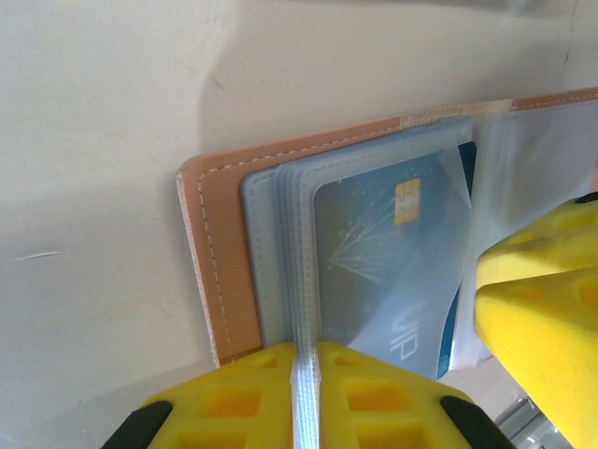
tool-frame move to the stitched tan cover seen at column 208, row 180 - Left: 2 centimetres, up: 5 centimetres and back: 0 centimetres
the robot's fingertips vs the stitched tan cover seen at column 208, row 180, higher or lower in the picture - Lower
